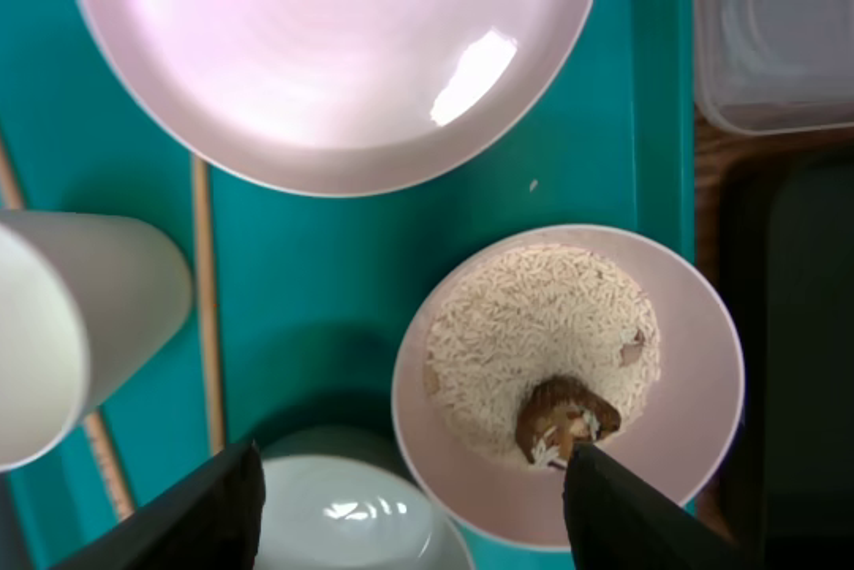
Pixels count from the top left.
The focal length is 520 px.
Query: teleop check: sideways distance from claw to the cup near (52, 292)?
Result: Looks like 10.0 cm to the left.
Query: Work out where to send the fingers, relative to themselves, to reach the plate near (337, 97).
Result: It's 3.0 cm to the left, 5.4 cm up and 14.0 cm forward.
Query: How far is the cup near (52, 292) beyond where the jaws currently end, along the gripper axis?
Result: I'd say 5.5 cm.
